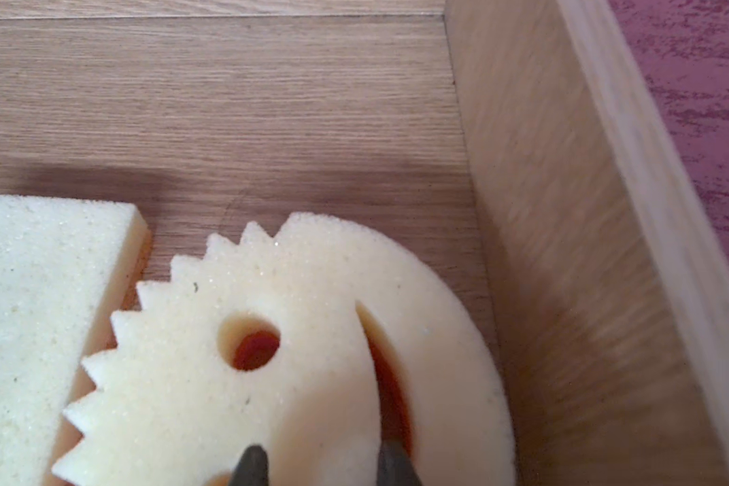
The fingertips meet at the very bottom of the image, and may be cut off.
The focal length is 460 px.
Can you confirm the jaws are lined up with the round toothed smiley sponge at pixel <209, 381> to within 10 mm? no
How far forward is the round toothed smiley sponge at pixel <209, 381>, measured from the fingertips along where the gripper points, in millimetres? 15 mm
